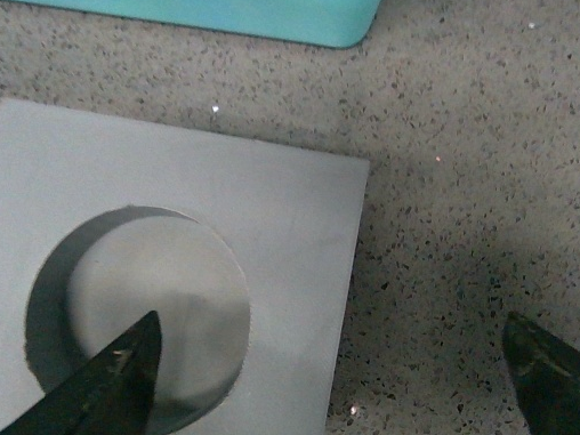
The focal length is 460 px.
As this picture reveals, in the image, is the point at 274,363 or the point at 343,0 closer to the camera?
the point at 274,363

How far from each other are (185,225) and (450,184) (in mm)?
114

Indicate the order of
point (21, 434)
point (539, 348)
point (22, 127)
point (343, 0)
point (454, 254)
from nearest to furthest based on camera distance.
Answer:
point (21, 434) < point (539, 348) < point (22, 127) < point (343, 0) < point (454, 254)

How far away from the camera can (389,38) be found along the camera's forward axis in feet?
0.625

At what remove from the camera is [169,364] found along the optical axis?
0.356ft

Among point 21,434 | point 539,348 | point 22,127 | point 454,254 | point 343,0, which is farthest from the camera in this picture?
point 454,254

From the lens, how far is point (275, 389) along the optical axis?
0.094 meters

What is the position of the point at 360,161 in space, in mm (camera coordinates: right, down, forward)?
(16, -13, 102)

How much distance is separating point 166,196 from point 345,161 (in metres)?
0.042

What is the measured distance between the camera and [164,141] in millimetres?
106

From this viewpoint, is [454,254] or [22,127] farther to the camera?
[454,254]

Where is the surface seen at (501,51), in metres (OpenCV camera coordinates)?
(0.088, -0.069, 0.189)

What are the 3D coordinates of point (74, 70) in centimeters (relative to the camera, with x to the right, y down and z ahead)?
(-9.2, -6.3, 19.2)

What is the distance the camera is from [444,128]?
0.604ft

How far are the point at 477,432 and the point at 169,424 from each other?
12.1cm

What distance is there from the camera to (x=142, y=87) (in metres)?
0.190

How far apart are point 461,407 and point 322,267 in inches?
4.29

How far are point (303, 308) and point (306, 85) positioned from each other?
11.8 cm

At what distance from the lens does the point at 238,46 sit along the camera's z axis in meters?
0.191

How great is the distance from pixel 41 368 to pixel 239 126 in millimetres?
116

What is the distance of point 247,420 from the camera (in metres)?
0.094

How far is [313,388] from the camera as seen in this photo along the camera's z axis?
9.3cm

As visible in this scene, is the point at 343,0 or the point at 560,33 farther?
the point at 560,33
